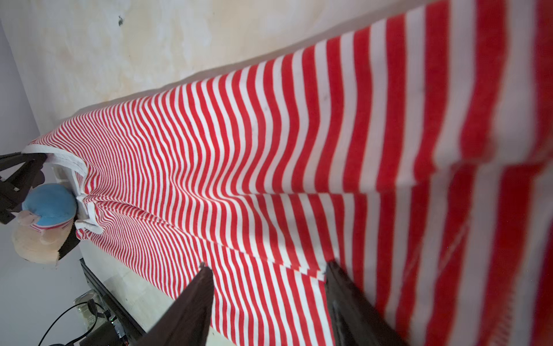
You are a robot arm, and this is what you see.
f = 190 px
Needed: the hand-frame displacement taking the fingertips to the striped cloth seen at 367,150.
right 3.7 cm, up 6.0 cm, forward 0.8 cm

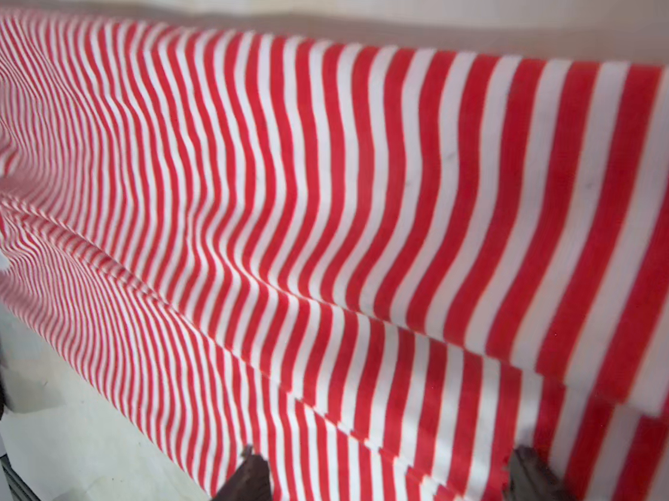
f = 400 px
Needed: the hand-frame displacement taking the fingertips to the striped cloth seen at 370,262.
left 0.7 cm, up 3.6 cm, forward 3.4 cm

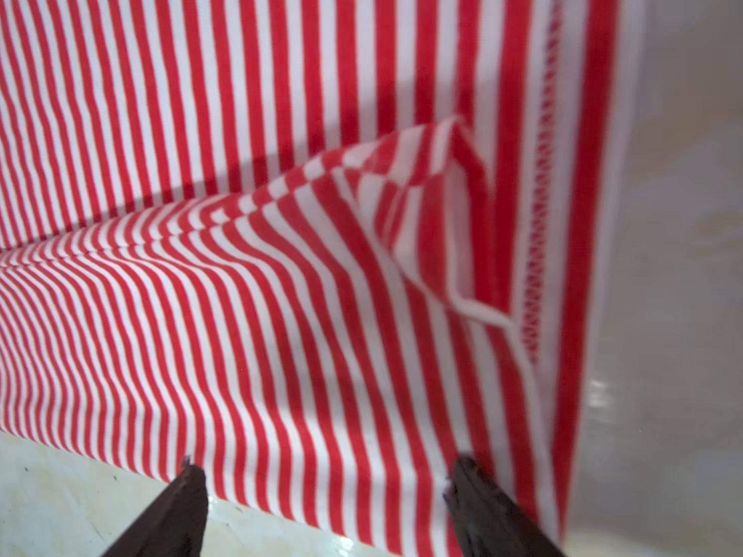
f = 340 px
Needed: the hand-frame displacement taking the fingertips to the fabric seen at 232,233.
left 3.1 cm, up 5.7 cm, forward 3.7 cm

